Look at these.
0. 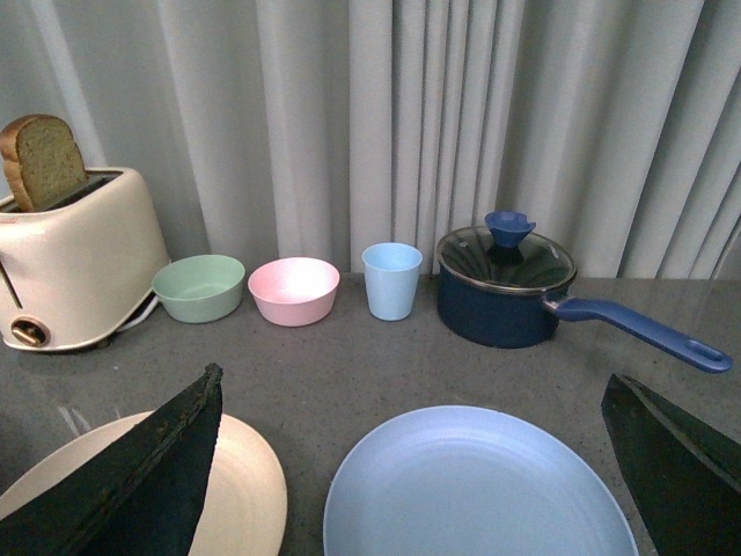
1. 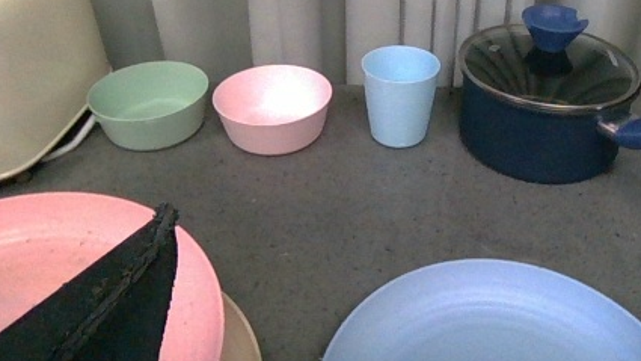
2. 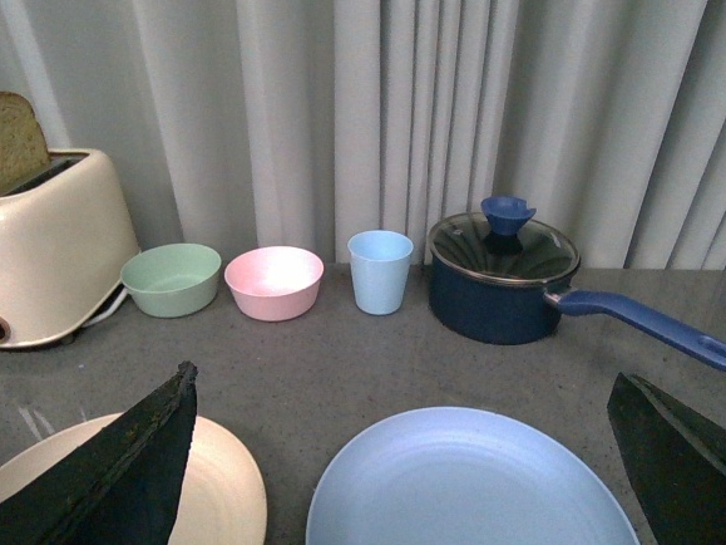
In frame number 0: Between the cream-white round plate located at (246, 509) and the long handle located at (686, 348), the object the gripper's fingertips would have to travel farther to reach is the long handle.
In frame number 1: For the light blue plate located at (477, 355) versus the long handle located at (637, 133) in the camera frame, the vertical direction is down.
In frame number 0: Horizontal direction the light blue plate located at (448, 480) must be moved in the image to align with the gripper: left.
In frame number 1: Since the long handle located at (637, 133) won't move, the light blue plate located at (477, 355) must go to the right in the image to meet it.
